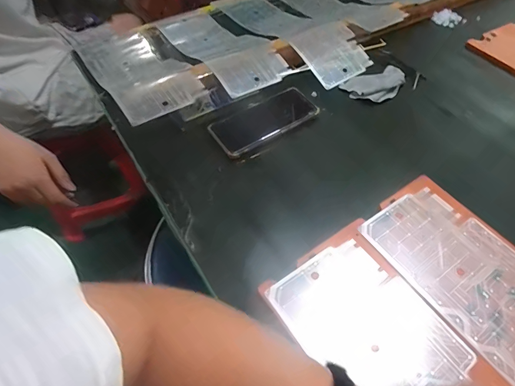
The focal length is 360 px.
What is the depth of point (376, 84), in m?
0.631
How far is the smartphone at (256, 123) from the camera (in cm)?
56.5
